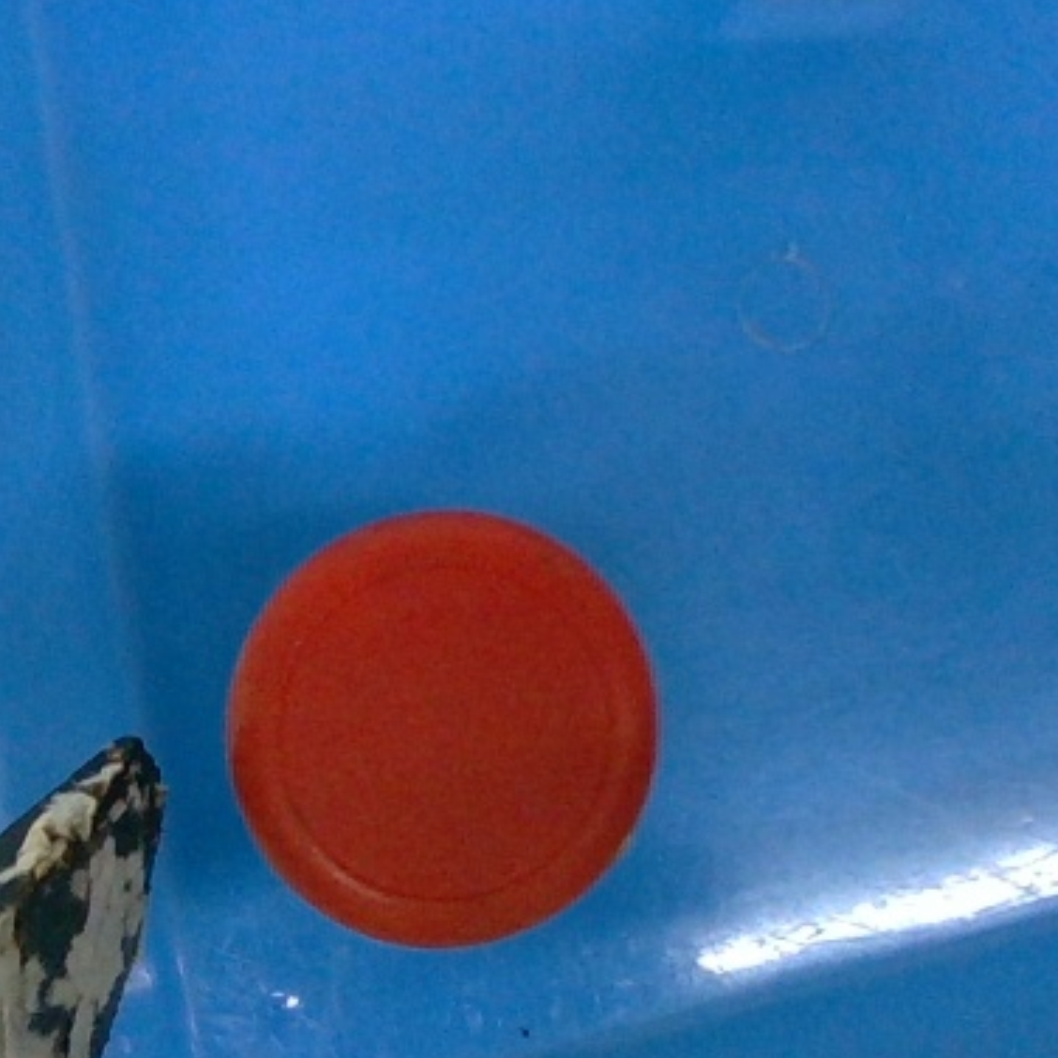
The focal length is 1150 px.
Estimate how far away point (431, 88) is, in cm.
18.4
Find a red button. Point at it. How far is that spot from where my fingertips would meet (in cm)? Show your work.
Where the fingertips would meet: at (638, 777), depth ≈ 10.0 cm
Red button: at (445, 727), depth ≈ 9.7 cm
Ahead = object depth - fingertip depth = 9.7 - 10.0 = -0.3 cm
Right of the fingertips ≈ -1.7 cm
Down from the fingertips ≈ -0.5 cm
Total distance = sqrt(ahead^2 + right^2 + down^2) = sqrt((-0.3)^2 + (-1.7)^2 + (-0.5)^2) = 1.8 cm
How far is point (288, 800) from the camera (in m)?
0.094
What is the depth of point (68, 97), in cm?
17.5
